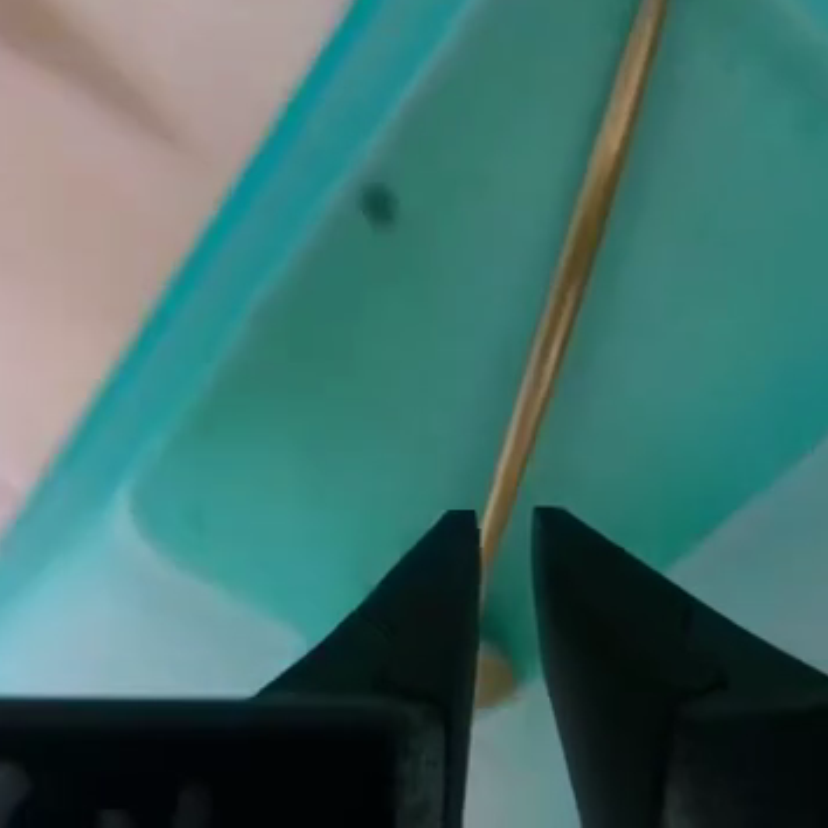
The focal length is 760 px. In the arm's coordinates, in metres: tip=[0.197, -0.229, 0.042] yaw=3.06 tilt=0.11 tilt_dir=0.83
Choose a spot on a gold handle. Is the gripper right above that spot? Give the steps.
Gold handle: pixel (567, 291)
Spot straight below the gripper: (508, 399)
Gap right in the image ~ 0.010 m
Gap up in the image ~ 0.023 m
Image right, in the arm's axes = (cos(yaw), sin(yaw)) = (cos(3.06), sin(3.06)) = (-0.997, 0.082)
Image up, in the arm's axes = (-sin(yaw), cos(yaw)) = (-0.082, -0.997)
Move = gap right * image right + gap up * image up = 0.010 * (-0.997, 0.082) + 0.023 * (-0.082, -0.997) = (-0.012, -0.022) m
Target = tip + move = (0.197, -0.229) + (-0.012, -0.022) = (0.185, -0.251) m
Distance to move = sqrt((-0.012)**2 + (-0.022)**2) = 0.025 m
Lined up (within 0.02 m)? 0.025 >= 0.02, so no
